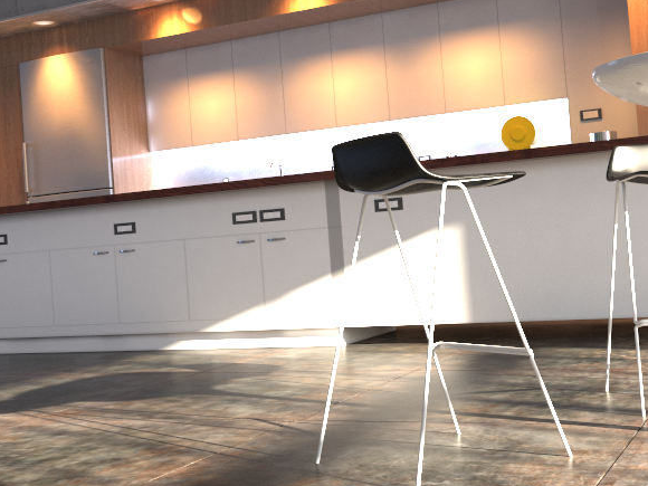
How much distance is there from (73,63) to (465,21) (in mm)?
3500

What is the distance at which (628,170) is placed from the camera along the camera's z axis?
3277mm

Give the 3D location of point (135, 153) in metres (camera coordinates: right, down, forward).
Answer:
(-1.72, -0.82, 9.01)

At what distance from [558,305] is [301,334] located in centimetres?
148

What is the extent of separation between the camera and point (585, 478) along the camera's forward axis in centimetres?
225

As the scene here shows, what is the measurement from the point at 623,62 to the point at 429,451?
1.12 m

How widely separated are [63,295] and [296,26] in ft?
11.0

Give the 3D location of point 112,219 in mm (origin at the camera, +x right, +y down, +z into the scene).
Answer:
(-1304, -146, 6094)

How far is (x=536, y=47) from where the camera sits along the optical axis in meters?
7.57

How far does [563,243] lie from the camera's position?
16.0 ft

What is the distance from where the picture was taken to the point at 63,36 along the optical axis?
29.2 ft

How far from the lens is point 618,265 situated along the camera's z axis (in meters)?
4.77

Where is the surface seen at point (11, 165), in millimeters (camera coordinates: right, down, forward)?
(-2914, -721, 9219)

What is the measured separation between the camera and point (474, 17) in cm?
777

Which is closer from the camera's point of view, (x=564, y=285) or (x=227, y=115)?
(x=564, y=285)

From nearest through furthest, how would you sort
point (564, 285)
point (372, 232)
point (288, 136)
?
point (564, 285)
point (372, 232)
point (288, 136)

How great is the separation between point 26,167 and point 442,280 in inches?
204

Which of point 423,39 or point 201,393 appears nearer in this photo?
point 201,393

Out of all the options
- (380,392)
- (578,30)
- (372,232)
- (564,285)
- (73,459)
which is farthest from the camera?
(578,30)

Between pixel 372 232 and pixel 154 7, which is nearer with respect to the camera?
pixel 372 232

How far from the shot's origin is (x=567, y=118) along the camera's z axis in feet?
25.3

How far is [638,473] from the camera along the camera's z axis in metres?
2.26

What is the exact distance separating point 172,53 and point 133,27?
1.85 ft
